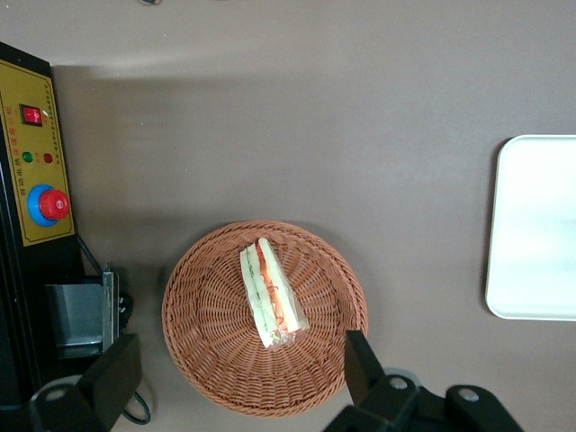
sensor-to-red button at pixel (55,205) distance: 47.0 centimeters
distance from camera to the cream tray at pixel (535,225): 49.5 centimeters
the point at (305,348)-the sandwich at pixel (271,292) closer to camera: the sandwich at pixel (271,292)
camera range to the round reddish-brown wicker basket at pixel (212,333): 53.8 centimeters
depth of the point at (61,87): 51.9 centimeters
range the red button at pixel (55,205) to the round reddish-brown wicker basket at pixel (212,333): 28.6 centimeters
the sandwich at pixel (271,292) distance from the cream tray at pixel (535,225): 38.8 centimeters
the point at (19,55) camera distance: 44.5 centimeters
